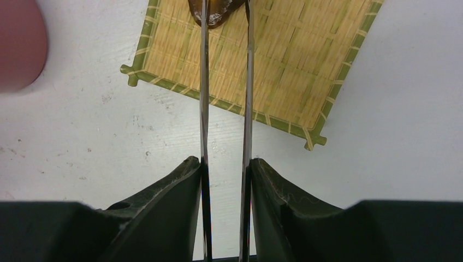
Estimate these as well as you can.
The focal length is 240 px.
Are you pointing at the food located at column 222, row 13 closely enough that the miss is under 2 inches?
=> yes
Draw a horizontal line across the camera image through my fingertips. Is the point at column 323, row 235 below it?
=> Yes.
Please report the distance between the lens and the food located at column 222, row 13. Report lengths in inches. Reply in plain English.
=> Approximately 9 inches.
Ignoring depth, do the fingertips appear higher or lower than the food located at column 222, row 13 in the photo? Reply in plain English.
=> In the photo, the fingertips appear lower than the food located at column 222, row 13.
